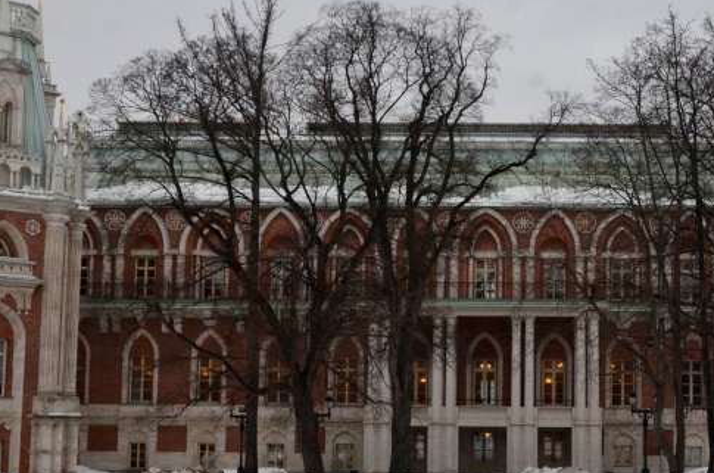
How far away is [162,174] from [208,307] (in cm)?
719

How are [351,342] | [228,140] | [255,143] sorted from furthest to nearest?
[351,342] → [228,140] → [255,143]

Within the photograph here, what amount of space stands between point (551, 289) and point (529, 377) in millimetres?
3289

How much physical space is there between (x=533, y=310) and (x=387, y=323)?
12.0m

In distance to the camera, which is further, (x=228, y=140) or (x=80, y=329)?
(x=80, y=329)

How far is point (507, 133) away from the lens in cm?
5319

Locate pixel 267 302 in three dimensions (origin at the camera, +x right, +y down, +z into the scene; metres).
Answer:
(-2.05, 1.52, 32.21)

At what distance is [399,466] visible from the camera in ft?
110

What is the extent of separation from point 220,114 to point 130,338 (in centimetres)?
1791

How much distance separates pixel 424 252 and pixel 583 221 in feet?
57.1

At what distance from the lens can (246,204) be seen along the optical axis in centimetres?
5031

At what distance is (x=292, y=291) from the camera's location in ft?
112

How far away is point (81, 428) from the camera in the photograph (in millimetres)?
49449

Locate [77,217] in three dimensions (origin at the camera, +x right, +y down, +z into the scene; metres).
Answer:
(-8.56, -0.59, 43.76)

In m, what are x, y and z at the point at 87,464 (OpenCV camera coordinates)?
(-9.29, 7.91, 49.16)

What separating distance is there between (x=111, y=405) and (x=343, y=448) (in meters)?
8.22

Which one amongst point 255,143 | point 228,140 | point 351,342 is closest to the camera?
point 255,143

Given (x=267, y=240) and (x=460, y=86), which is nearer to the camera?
(x=460, y=86)

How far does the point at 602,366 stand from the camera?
47.5 metres

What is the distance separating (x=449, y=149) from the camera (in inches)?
1381

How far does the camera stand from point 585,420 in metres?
47.3

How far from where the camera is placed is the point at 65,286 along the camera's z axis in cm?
4327

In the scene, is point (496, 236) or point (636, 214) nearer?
point (636, 214)
